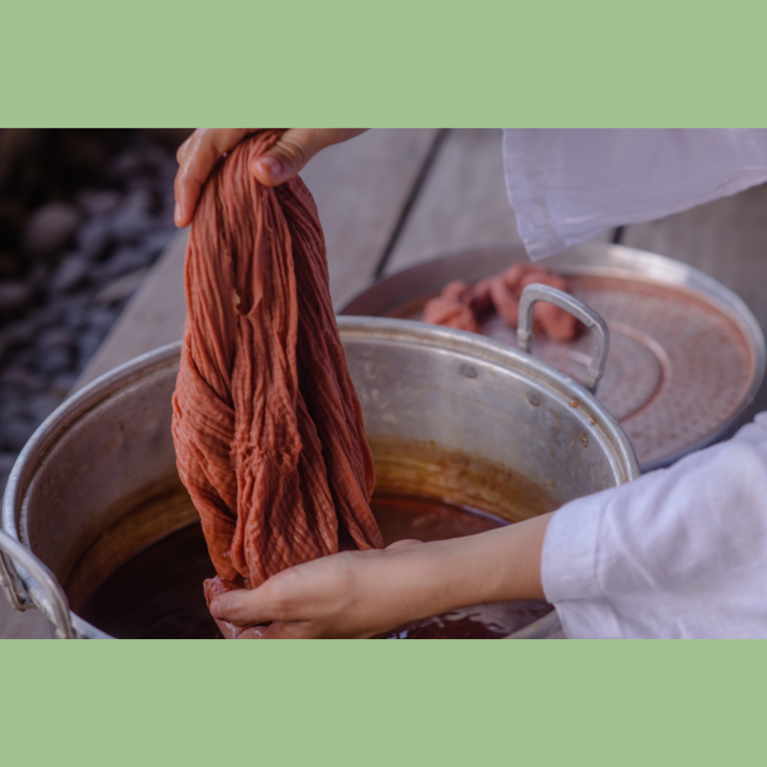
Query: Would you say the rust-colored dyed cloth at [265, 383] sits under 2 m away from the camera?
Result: Yes
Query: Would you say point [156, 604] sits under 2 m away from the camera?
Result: Yes
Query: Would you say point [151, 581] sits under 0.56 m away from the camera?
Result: No
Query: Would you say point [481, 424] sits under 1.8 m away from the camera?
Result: Yes
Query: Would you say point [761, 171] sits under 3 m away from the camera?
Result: Yes
